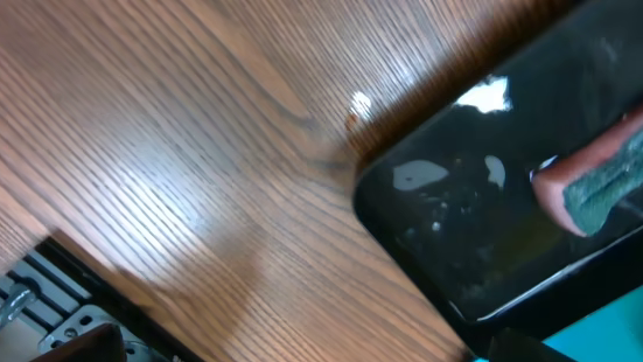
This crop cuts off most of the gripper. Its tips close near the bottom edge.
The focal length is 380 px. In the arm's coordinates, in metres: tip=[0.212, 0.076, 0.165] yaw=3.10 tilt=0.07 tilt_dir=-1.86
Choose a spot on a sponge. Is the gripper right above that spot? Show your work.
Sponge: pixel (580, 186)
Going straight down, the gripper lands at: (303, 162)
Gap right in the picture ≈ 0.176 m
Gap up in the picture ≈ -0.006 m
Picture right, in the arm's axes = (cos(yaw), sin(yaw)) = (cos(3.10), sin(3.10)) = (-0.999, 0.042)
Picture up, in the arm's axes = (-sin(yaw), cos(yaw)) = (-0.042, -0.999)
Move = gap right * picture right + gap up * picture up = 0.176 * (-0.999, 0.042) + (-0.006) * (-0.042, -0.999) = (-0.176, 0.013) m
Goal = tip + move = (0.212, 0.076) + (-0.176, 0.013) = (0.036, 0.089) m
Distance to move = sqrt((-0.176)^2 + 0.013^2) = 0.176 m
Lined up (within 0.02 m)? 0.176 >= 0.02, so no
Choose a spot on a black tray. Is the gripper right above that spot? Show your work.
Black tray: pixel (505, 272)
Going straight down, the gripper lands at: (303, 162)
Gap right in the picture ≈ 0.157 m
Gap up in the picture ≈ -0.085 m
Picture right, in the arm's axes = (cos(yaw), sin(yaw)) = (cos(3.10), sin(3.10)) = (-0.999, 0.042)
Picture up, in the arm's axes = (-sin(yaw), cos(yaw)) = (-0.042, -0.999)
Move = gap right * picture right + gap up * picture up = 0.157 * (-0.999, 0.042) + (-0.085) * (-0.042, -0.999) = (-0.153, 0.092) m
Goal = tip + move = (0.212, 0.076) + (-0.153, 0.092) = (0.059, 0.168) m
Distance to move = sqrt((-0.153)^2 + 0.092^2) = 0.179 m
Lined up (within 0.02 m)? 0.179 >= 0.02, so no
